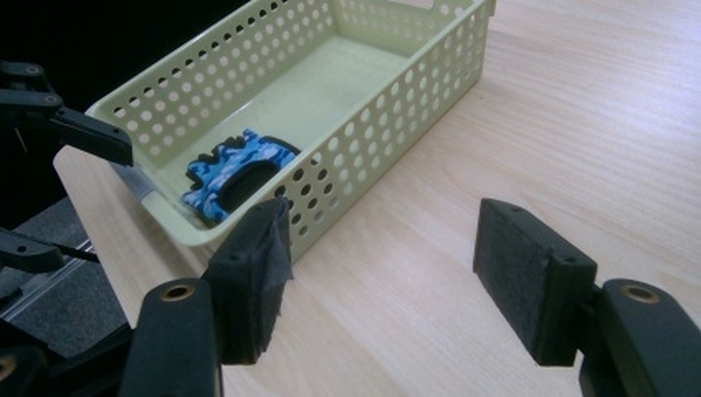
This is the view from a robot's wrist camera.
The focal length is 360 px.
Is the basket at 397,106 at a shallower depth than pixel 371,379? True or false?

False.

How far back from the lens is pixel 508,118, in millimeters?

About 299 mm.

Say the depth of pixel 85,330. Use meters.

About 1.078 m.

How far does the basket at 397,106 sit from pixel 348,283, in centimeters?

About 13.0 cm.

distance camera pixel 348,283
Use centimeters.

About 24.5 cm.

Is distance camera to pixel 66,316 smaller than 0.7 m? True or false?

False.

